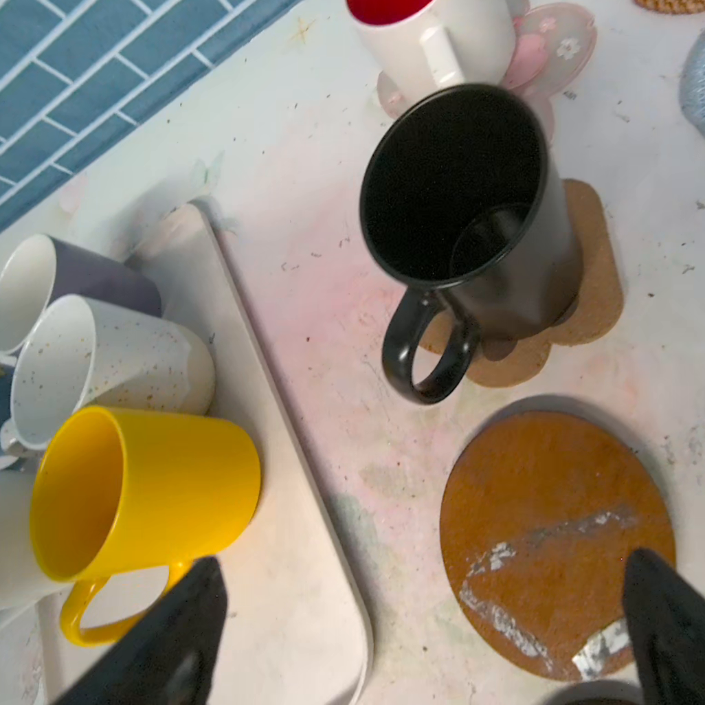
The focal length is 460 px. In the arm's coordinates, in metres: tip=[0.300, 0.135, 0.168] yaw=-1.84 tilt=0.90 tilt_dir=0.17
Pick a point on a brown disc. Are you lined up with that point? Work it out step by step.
Brown disc: at (555, 536)
Where the gripper would land, going straight down: (563, 518)
Error right in the picture ≈ -0.004 m
Error up in the picture ≈ -0.007 m
Picture right, in the arm's axes = (cos(yaw), sin(yaw)) = (cos(-1.84), sin(-1.84)) = (-0.266, -0.964)
Picture up, in the arm's axes = (-sin(yaw), cos(yaw)) = (0.964, -0.266)
Move = error right × picture right + error up × picture up = -0.004 × (-0.266, -0.964) + (-0.007) × (0.964, -0.266) = (-0.006, 0.006) m
Target = tip + move = (0.300, 0.135) + (-0.006, 0.006) = (0.294, 0.141) m
Length of the move = √((-0.006)² + 0.006²) = 0.008 m
Lined up (within 0.02 m)? 0.008 < 0.02, so yes
